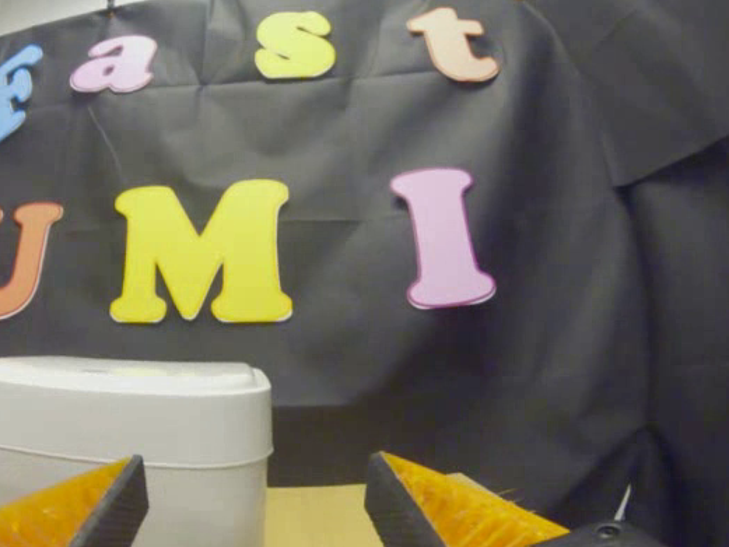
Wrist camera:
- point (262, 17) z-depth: 95 centimeters
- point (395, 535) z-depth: 12 centimeters
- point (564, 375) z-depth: 80 centimeters
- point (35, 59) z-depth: 86 centimeters
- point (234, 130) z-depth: 86 centimeters
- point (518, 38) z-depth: 89 centimeters
